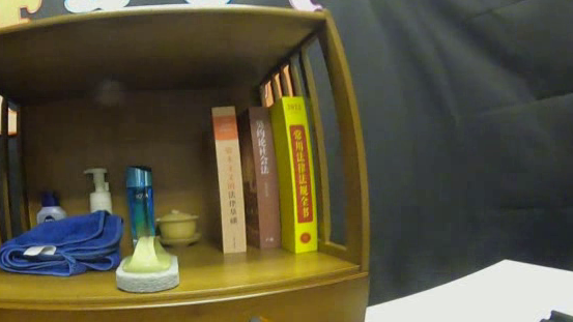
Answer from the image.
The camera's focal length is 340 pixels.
Guess how far the small lidded pot at pixel <177, 227> is from the lens. Report lengths in centimeters. A rough figure will do.
The small lidded pot at pixel <177, 227> sits about 60 centimeters away.
Tell me which of the folded blue towel at pixel <62, 243> and the tall blue bottle at pixel <139, 202> is more distant from the lens.
The tall blue bottle is deeper.
What distance separates the countertop stand small bottles at pixel <98, 192> from the camera? Report lengths in centimeters. A rough figure will do.
About 60 centimeters from the camera.
Depth estimate for pixel <140, 7>, please. Report lengths in centimeters. A rough figure will do.
I'd say 38 centimeters.
Is pixel <327, 37> more remote from the camera than pixel <222, 179>?
no
I'd like to know which is nearer the camera: pixel <411, 281> or pixel <195, 239>.
Should be pixel <195, 239>.
What's the distance to pixel <16, 139> from the camera position? Report lengths in centimeters. A rough figure will do.
The camera is 55 centimeters from pixel <16, 139>.
